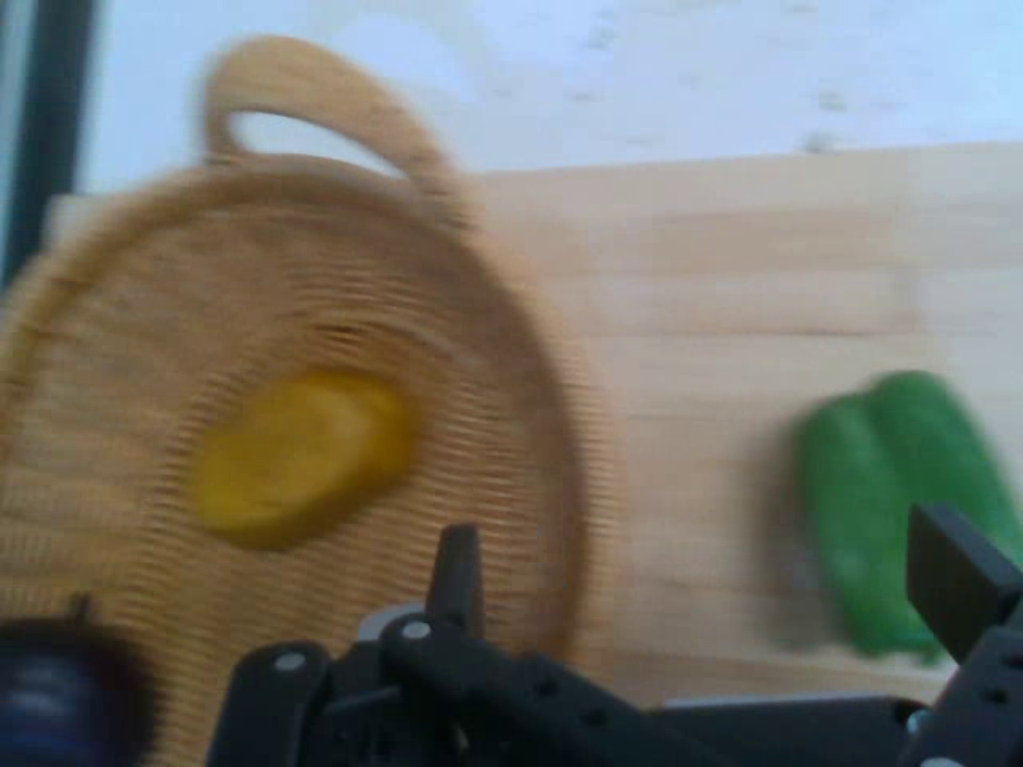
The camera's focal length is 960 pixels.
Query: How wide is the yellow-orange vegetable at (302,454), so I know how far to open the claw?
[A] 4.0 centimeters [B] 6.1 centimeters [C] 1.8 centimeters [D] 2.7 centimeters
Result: B
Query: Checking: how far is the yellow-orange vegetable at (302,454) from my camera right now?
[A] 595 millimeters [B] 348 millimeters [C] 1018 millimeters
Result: B
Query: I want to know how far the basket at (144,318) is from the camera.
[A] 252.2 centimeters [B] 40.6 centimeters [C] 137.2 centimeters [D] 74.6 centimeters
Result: B
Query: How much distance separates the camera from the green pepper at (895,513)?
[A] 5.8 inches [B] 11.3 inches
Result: B
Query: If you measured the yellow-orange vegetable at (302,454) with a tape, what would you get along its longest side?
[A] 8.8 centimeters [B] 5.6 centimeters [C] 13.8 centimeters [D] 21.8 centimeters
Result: A
